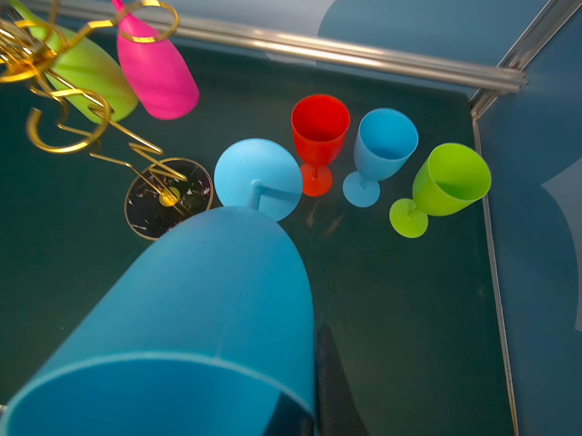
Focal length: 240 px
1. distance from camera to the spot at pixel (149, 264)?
Depth: 3 inches.
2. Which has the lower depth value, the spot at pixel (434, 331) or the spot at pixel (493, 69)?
The spot at pixel (434, 331) is in front.
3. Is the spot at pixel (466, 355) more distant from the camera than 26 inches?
No
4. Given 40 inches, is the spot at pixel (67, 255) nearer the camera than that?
Yes
